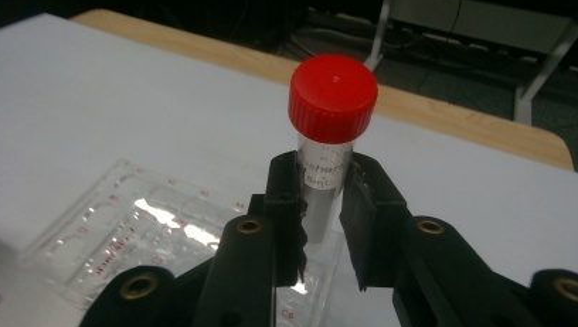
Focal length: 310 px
distant one of the point at (519,24), the point at (305,159) - the point at (519,24)
distance camera to the point at (248,261) - 59 mm
more remote of the point at (485,169) and the point at (140,201) - the point at (485,169)
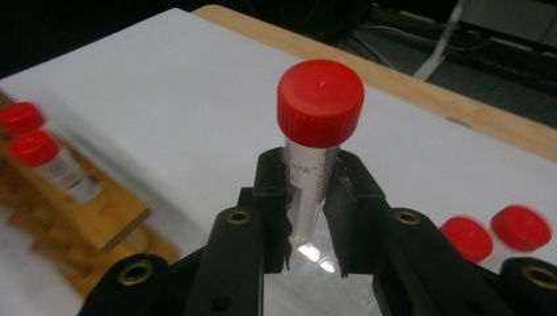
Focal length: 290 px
distant one of the point at (200,79), the point at (107,244) - the point at (200,79)
distance camera to the point at (452,206) - 286 mm
more remote of the point at (451,58) and the point at (518,249) - the point at (451,58)
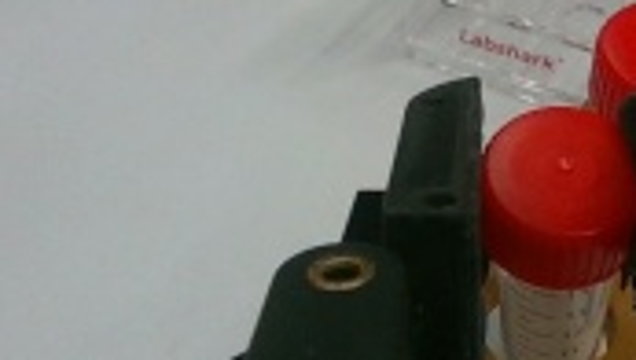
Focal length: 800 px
distant one of the point at (68,281), the point at (163,97) - the point at (163,97)
distance camera to the point at (163,78) - 312 mm
